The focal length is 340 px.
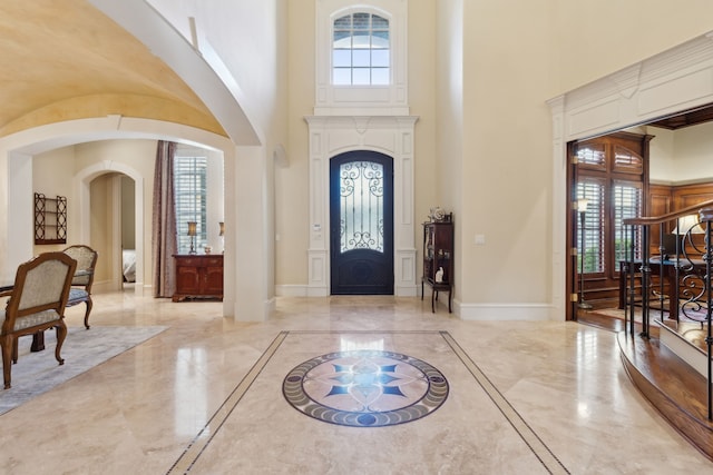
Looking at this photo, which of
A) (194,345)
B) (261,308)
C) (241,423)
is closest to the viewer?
(241,423)

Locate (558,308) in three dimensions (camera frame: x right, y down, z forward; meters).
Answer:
(2.72, 0.96, 4.64)

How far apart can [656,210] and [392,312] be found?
222 inches

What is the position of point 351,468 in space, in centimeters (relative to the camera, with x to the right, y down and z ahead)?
(-3, 118, 175)

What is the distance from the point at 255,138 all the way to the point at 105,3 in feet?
7.77

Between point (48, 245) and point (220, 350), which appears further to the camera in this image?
point (48, 245)

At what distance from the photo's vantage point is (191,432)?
2.07 metres

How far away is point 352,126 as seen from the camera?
6477mm

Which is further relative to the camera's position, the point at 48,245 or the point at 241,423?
the point at 48,245

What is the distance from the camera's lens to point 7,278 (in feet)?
12.7

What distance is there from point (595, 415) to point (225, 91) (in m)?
4.08

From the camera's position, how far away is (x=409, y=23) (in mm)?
6496

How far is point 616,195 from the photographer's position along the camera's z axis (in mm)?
5961

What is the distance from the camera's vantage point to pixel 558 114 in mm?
4598

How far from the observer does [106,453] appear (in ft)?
6.16

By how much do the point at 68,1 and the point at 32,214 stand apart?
4744 millimetres

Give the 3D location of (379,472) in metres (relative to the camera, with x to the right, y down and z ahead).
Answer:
(0.11, 1.18, 1.73)

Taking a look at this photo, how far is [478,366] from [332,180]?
4.38 meters

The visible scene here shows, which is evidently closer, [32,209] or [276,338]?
[276,338]

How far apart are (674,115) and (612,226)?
2.87 metres

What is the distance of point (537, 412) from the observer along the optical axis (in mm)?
2299

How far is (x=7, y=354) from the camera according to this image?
262cm

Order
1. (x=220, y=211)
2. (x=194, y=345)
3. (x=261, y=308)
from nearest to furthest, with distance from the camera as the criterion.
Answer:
(x=194, y=345)
(x=261, y=308)
(x=220, y=211)
